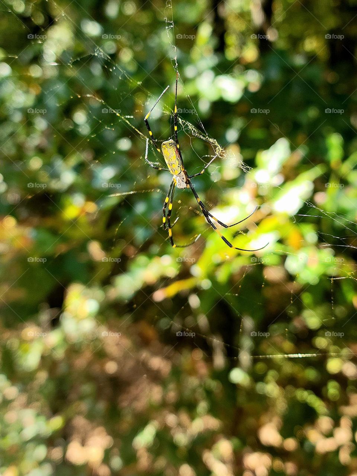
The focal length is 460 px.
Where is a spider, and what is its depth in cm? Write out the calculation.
Pixel: (182, 177)
Opposite edges: (152, 107), (229, 247)
Apparent size = √((229 - 152)² + (247 - 107)²) = 160 px
Physical size ≈ 7.8 cm
Distance = focal length × physical size / apparent size = 460 × 7.8 / 160 = 22.4 cm
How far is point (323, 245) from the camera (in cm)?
20.3
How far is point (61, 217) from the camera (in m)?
0.245
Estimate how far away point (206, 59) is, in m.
0.234
